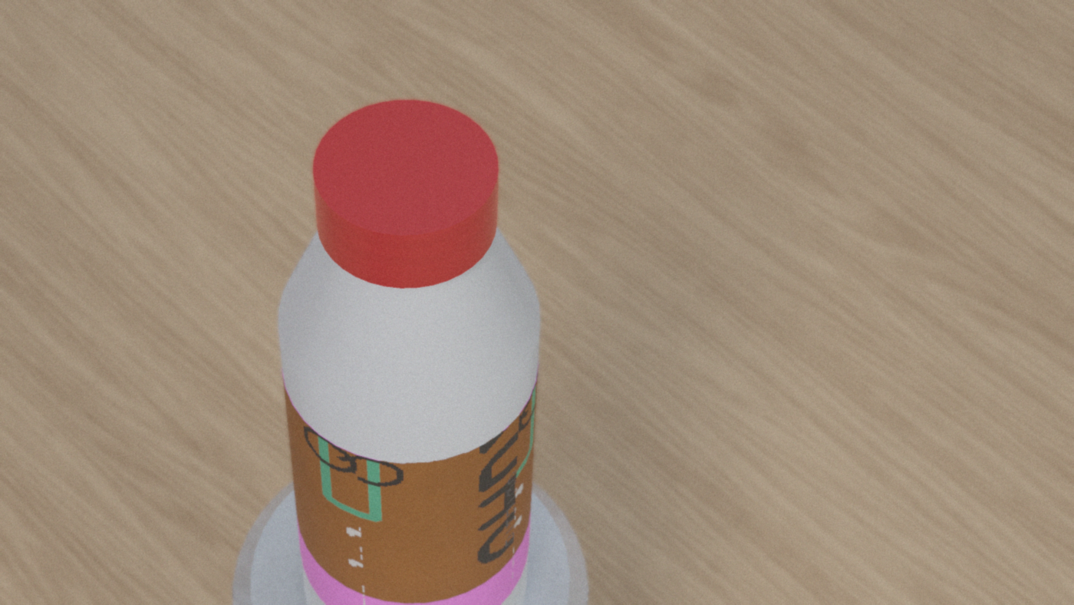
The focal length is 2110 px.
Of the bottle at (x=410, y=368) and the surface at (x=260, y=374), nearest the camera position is the bottle at (x=410, y=368).
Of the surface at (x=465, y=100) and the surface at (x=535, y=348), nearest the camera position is the surface at (x=535, y=348).
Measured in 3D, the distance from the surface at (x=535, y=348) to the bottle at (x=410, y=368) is 3 cm.
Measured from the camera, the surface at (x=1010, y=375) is 75 cm away.
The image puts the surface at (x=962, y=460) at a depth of 73 cm.
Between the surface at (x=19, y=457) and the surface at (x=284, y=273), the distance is 12 cm.
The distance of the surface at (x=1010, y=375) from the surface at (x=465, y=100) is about 24 cm.
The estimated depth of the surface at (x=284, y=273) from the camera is 77 cm.
